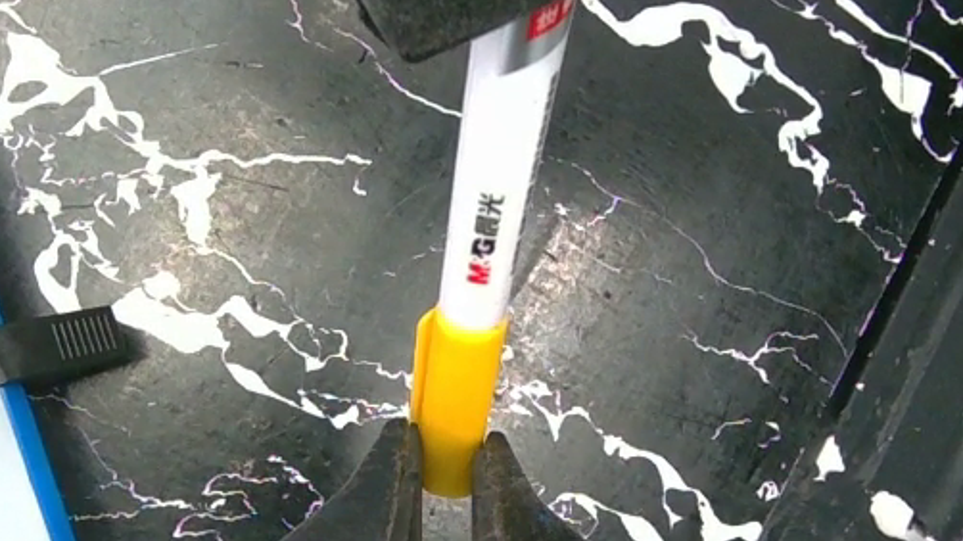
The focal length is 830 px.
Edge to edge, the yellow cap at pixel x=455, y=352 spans 13 millimetres.
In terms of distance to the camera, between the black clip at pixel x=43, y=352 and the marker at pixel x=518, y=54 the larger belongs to the black clip.
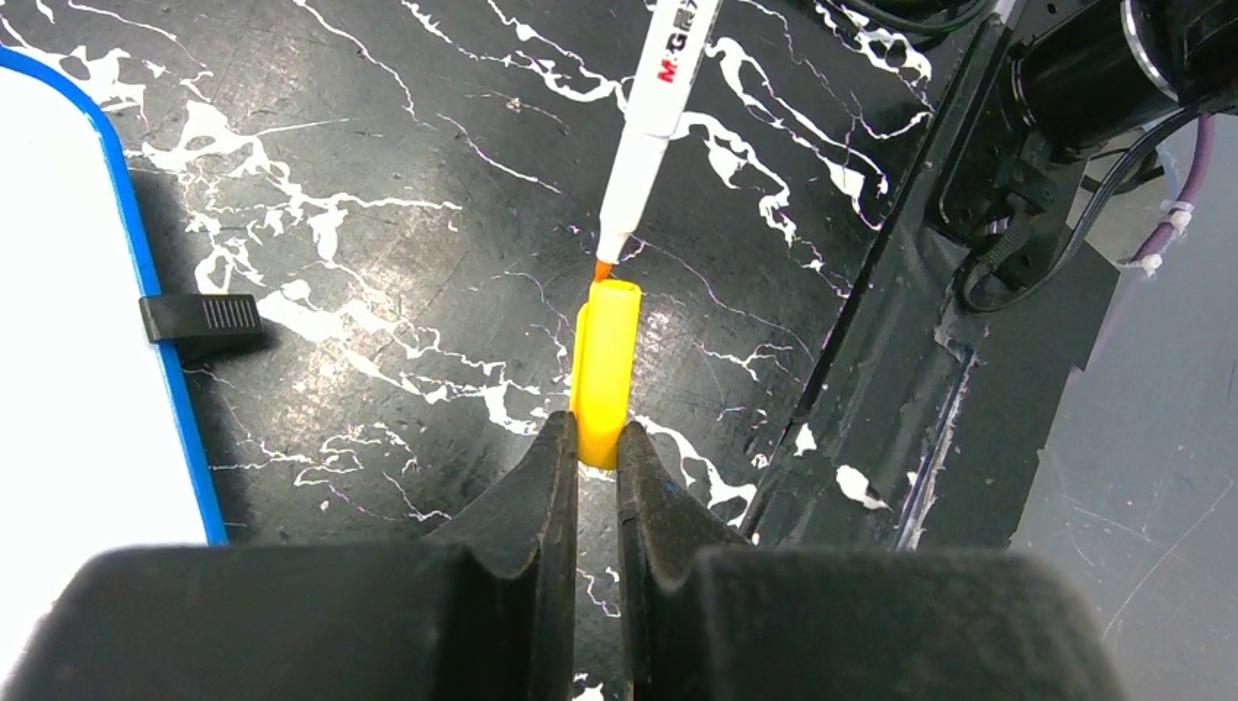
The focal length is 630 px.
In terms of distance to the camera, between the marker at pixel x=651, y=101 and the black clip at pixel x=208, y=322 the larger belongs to the black clip.
